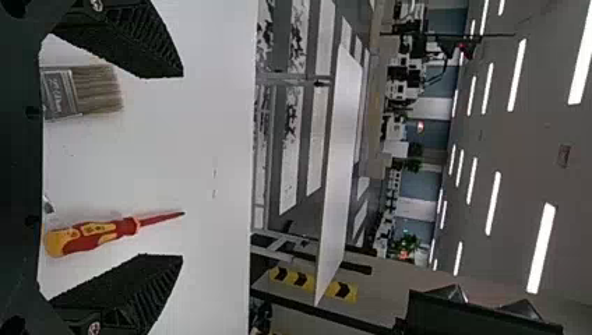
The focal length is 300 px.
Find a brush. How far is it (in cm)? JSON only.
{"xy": [81, 92], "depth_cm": 30.4}
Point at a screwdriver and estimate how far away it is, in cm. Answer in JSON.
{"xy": [77, 239], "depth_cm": 30.2}
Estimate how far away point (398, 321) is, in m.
1.703
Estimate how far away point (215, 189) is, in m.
0.564
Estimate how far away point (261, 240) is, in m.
2.529
